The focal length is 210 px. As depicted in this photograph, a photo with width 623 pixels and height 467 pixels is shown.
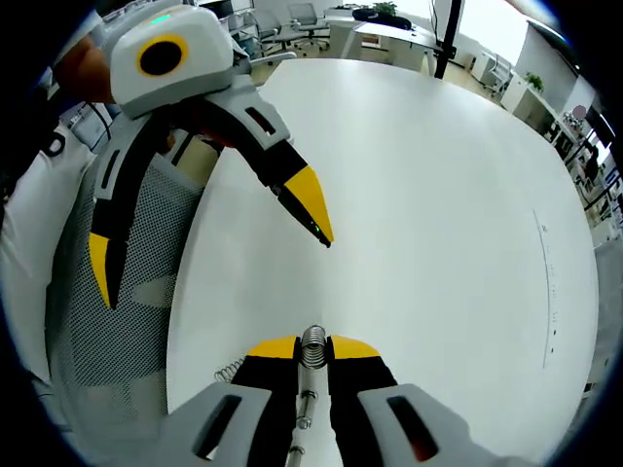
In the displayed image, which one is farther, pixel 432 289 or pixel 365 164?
pixel 365 164

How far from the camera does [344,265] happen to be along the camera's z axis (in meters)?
0.205

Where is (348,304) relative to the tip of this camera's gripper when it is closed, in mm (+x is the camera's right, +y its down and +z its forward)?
(29, -2, 66)

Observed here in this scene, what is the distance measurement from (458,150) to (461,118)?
0.146m

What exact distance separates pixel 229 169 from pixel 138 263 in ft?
0.578

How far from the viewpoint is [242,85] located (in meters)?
0.104

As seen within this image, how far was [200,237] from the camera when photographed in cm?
22.3

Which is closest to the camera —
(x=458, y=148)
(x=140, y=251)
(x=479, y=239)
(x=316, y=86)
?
(x=140, y=251)

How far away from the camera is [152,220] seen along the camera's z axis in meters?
0.195

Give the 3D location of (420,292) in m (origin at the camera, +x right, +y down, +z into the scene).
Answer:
(0.110, 0.053, 0.190)

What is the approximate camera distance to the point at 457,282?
0.624 feet

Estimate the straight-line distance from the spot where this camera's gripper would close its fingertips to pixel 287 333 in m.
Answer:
0.070

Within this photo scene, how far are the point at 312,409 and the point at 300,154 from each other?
0.304 meters

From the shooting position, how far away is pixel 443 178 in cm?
24.1

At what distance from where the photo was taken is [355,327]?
0.182 metres

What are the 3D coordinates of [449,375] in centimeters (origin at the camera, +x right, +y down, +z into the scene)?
(14.7, 14.5, 15.3)

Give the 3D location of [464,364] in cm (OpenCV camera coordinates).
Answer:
(16.9, 13.8, 15.5)

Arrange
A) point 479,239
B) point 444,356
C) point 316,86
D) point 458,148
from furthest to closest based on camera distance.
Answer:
point 316,86
point 458,148
point 479,239
point 444,356

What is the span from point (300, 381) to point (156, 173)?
0.933ft

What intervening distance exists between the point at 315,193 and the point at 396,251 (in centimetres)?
12.8

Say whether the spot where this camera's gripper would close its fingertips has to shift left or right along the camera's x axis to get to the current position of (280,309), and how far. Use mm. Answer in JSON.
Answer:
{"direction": "left", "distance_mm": 37}

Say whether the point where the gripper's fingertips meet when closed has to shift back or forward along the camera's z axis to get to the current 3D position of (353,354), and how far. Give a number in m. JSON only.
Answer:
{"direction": "back", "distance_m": 0.045}

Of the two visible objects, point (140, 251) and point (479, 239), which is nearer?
point (140, 251)

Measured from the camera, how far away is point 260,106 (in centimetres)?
10.8

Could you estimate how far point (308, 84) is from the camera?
345 millimetres

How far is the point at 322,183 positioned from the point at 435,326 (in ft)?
0.684

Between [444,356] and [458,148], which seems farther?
[458,148]
